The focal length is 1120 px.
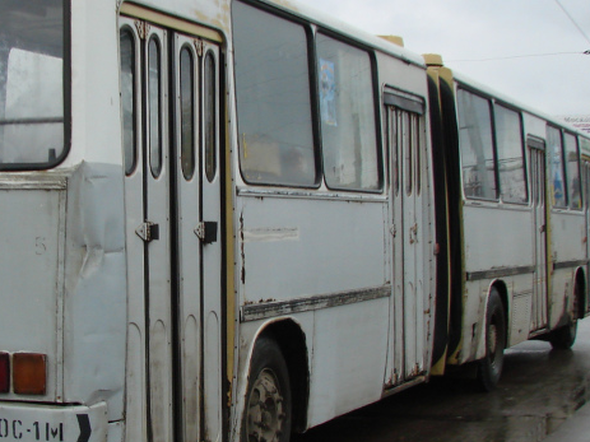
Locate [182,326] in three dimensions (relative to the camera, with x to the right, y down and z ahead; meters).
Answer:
(-0.55, 0.52, 5.44)

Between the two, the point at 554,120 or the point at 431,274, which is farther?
the point at 554,120

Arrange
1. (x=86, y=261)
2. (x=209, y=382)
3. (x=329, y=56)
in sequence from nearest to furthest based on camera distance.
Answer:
1. (x=86, y=261)
2. (x=209, y=382)
3. (x=329, y=56)

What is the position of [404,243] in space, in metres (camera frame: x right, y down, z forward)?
(0.87, 0.18, 9.11)

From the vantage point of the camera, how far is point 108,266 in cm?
476

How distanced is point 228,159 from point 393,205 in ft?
10.1

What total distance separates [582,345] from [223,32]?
11501mm

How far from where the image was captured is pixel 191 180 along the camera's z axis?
5637 mm

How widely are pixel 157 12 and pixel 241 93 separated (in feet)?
3.16

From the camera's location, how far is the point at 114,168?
15.9 feet

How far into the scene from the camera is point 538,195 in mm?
13992

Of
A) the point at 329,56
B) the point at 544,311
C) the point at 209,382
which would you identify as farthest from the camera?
the point at 544,311

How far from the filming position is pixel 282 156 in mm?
6777

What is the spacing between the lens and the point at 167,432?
5287mm

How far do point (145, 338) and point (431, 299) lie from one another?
202 inches

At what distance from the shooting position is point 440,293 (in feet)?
33.3

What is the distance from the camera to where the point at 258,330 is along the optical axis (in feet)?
20.5

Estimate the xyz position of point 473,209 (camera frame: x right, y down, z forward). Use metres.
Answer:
(1.69, -0.11, 10.98)

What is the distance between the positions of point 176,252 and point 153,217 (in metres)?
0.26

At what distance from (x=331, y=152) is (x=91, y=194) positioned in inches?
123

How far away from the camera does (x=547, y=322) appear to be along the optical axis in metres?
14.3

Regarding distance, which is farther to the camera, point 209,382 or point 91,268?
point 209,382

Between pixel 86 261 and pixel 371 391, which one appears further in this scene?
pixel 371 391
